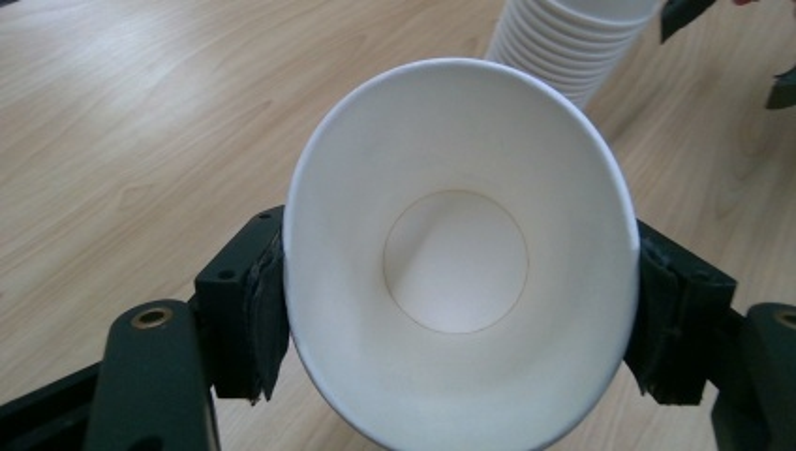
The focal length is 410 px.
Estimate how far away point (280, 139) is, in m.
0.259
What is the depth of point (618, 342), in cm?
7.7
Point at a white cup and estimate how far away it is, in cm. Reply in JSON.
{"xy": [462, 233], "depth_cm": 11.7}
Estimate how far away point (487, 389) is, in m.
0.087
